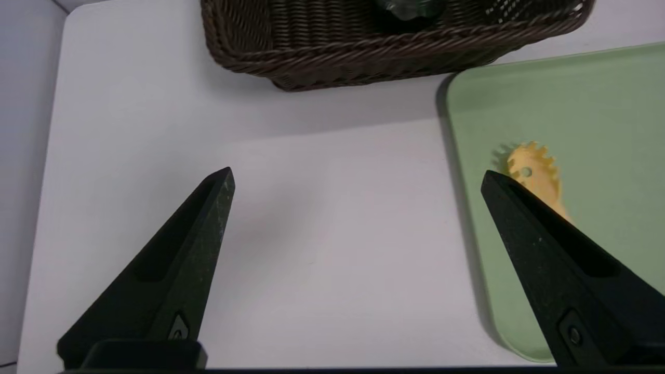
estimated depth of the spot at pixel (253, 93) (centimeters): 35.8
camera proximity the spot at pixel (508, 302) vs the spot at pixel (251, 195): spot at pixel (508, 302)
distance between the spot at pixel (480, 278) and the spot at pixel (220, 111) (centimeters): 30.3
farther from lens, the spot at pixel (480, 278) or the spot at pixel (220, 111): spot at pixel (220, 111)
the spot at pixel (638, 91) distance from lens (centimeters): 32.0
